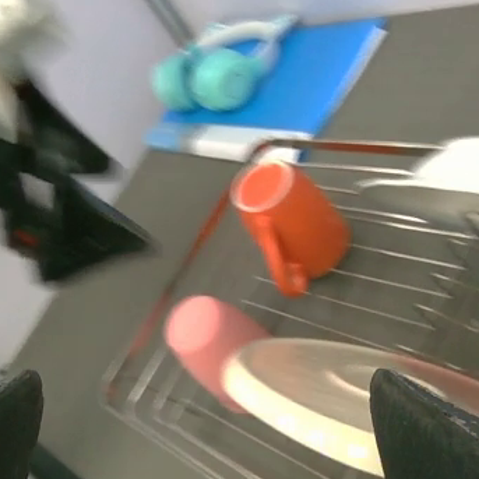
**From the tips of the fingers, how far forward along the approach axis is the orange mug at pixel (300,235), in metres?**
approximately 0.287 m

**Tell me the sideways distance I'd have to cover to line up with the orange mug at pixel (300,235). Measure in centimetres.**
right by 7.8 cm

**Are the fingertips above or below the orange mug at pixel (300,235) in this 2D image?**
below

